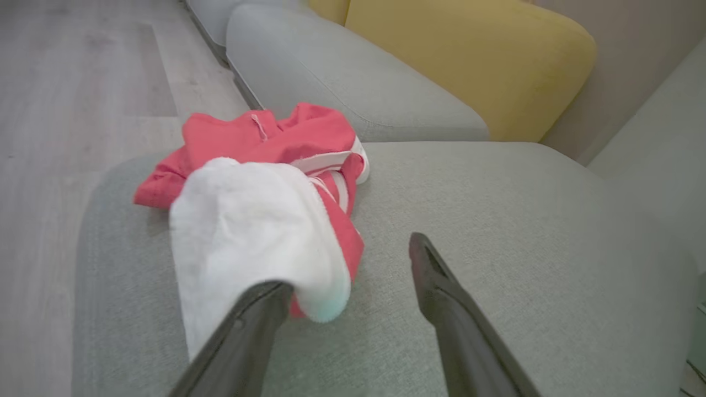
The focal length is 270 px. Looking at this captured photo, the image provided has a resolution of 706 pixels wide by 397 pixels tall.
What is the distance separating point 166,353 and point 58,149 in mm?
964

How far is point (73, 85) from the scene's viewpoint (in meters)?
1.007

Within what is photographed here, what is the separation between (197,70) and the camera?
4.610 ft

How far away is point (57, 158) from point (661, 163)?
64.37 inches

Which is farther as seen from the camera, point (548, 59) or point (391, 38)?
point (391, 38)

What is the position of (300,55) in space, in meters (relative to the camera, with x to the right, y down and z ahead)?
(-0.155, -0.431, 0.815)

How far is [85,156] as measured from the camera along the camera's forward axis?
0.759 meters

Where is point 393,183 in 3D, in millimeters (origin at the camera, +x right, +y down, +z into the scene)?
(54, -21, 364)

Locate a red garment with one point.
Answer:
(264, 138)

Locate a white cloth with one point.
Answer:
(248,230)

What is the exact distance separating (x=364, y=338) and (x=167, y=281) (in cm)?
14.8

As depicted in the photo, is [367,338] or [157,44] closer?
[367,338]

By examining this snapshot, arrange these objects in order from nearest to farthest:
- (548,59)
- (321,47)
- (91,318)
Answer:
1. (91,318)
2. (548,59)
3. (321,47)

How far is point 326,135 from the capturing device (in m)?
0.272

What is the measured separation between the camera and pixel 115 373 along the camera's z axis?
159mm

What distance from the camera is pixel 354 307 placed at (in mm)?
215

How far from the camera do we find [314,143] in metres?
0.253

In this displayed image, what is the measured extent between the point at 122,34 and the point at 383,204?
205.4 cm

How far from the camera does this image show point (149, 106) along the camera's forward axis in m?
1.035
